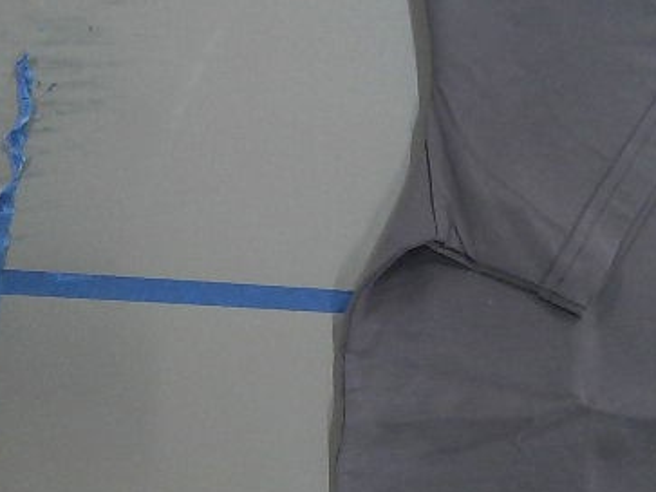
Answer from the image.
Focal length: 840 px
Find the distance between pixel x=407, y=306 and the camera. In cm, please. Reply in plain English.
Along the camera's viewing axis, pixel x=407, y=306 is 35.3 cm out.
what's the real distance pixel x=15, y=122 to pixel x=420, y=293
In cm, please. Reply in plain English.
The estimated distance from pixel x=420, y=293 to pixel x=15, y=122 is 18.2 cm.
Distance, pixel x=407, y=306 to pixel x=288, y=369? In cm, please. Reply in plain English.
The distance of pixel x=407, y=306 from pixel x=288, y=369 is about 5.7 cm.
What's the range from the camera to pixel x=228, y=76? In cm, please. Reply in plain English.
Seen from the camera, pixel x=228, y=76 lies at a depth of 37.9 cm.
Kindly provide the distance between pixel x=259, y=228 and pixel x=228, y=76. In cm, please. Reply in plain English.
Taking depth into account, pixel x=259, y=228 and pixel x=228, y=76 are 7.3 cm apart.
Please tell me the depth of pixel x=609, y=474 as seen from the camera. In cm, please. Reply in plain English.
From the lens, pixel x=609, y=474 is about 33.9 cm away.
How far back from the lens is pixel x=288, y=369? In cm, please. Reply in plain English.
From the look of it, pixel x=288, y=369 is 33.7 cm from the camera.
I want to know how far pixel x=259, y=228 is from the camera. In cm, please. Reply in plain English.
Along the camera's viewing axis, pixel x=259, y=228 is 35.6 cm out.
